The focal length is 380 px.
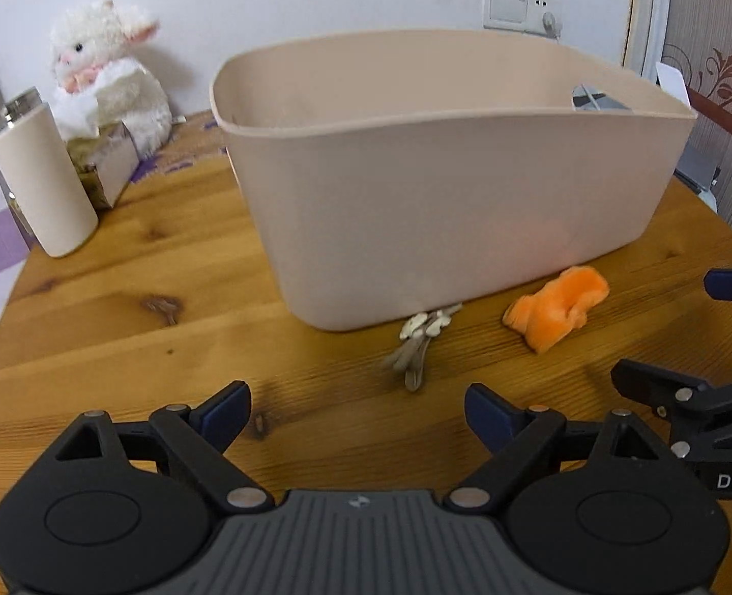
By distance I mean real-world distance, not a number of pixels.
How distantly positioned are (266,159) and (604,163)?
0.148 m

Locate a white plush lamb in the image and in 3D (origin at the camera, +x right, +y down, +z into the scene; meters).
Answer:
(104,71), at (-0.295, -0.256, 0.293)

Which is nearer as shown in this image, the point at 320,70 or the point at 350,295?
the point at 350,295

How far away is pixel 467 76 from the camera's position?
0.292 meters

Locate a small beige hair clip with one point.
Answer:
[419, 341]

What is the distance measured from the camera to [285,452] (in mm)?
158

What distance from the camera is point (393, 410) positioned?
0.171 m

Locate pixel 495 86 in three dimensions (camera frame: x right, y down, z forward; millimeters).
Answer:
(123, -199, 303)

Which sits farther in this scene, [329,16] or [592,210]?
[329,16]

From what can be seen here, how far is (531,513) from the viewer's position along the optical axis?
0.052 m

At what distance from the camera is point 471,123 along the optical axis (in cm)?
11.1

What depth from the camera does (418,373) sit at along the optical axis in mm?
181

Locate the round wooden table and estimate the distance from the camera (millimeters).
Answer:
(130, 320), 213 millimeters

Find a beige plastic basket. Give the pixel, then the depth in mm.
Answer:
(435, 193), 132 mm

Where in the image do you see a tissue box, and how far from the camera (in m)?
(104, 163), 0.293 m

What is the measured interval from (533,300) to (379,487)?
116 millimetres

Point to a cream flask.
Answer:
(41, 172)

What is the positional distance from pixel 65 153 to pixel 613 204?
41.2 centimetres

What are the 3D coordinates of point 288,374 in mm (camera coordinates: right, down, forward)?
(-39, 39, 185)

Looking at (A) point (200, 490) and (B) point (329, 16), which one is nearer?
(A) point (200, 490)

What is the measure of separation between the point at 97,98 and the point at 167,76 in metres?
0.168

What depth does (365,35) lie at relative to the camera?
24.7 centimetres

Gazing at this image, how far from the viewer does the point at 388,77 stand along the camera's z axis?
0.907ft
